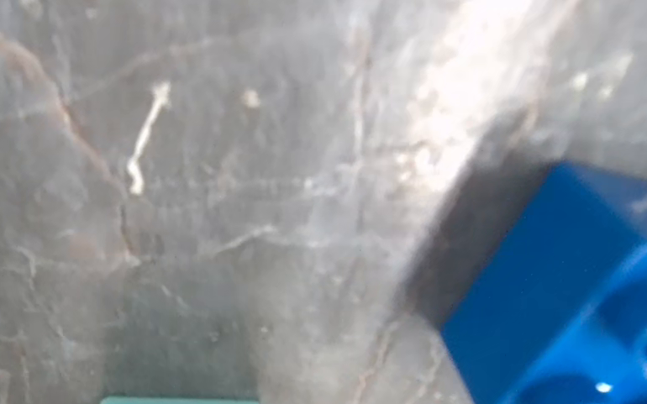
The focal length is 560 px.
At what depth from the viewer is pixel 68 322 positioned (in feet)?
0.29

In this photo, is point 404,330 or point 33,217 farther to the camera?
point 404,330

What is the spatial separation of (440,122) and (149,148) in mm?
39

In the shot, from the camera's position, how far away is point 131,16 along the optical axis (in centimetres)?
6.9

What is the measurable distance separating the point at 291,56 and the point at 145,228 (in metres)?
0.03

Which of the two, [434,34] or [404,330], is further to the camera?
[404,330]

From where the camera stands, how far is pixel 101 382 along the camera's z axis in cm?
9.6

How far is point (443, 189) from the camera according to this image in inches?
3.64

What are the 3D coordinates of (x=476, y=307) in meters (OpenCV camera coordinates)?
(0.023, 0.016, 0.100)

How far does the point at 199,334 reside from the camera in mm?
96

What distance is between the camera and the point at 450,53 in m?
0.08

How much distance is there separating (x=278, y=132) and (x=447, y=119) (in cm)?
2.2

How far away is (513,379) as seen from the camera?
8.9 centimetres

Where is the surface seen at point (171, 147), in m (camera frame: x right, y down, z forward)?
(-0.021, -0.007, 0.078)

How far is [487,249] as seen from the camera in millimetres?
100

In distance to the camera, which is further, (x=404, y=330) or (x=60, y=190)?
(x=404, y=330)

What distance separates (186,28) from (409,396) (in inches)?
3.04

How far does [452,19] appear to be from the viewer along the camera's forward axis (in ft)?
0.26

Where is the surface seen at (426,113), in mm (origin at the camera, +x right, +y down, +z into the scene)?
(12, -10, 85)

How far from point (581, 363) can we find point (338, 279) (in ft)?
0.11
